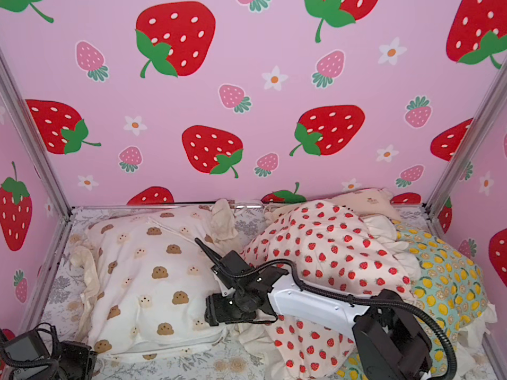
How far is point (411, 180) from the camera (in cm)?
121.2
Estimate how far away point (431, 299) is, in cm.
80.0
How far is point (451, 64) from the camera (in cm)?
92.6
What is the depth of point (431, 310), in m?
0.79
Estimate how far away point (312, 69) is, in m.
0.95
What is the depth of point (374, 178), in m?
1.20
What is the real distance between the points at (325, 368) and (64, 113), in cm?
90.3
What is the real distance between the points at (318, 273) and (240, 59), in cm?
54.0
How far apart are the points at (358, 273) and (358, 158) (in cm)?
49.7
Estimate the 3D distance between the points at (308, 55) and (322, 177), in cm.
38.7
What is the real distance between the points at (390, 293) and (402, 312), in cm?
3.2
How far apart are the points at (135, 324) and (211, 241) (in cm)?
32.6
